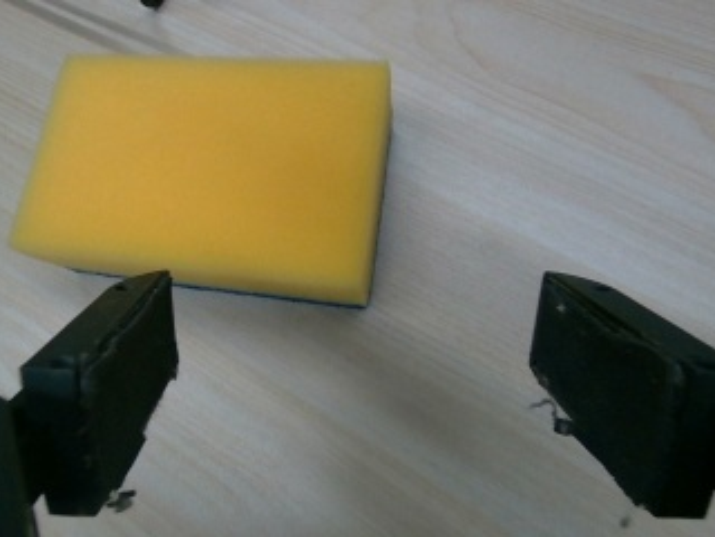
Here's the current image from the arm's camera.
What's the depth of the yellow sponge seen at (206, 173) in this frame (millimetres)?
approximately 139 mm
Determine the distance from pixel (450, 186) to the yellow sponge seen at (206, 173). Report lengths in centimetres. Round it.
approximately 8 cm
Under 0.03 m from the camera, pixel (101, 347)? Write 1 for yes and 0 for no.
0
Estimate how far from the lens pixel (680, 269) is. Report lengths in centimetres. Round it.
approximately 16 cm
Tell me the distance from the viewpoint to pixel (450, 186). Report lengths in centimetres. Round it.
approximately 17 cm
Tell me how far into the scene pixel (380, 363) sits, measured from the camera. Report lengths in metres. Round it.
approximately 0.15 m
